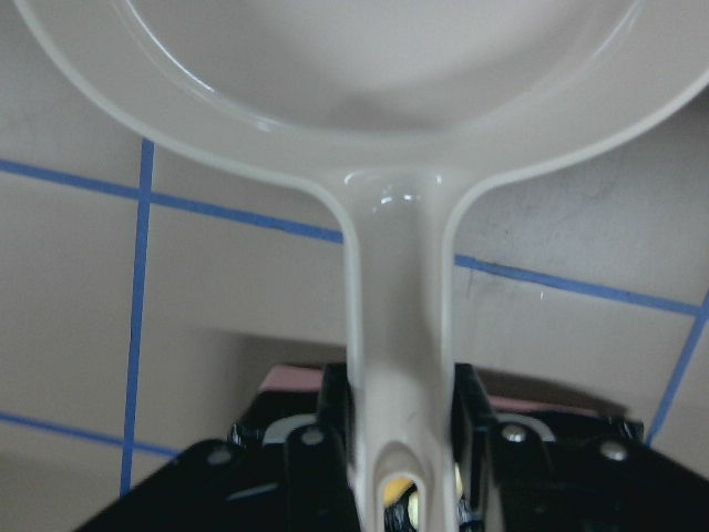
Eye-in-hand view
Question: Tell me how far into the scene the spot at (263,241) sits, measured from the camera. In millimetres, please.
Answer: 429 mm

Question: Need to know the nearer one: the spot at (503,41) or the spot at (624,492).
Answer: the spot at (624,492)

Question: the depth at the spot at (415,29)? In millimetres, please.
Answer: 186 mm

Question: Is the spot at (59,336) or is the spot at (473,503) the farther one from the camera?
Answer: the spot at (59,336)

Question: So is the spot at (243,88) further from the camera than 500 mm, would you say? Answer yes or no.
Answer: no

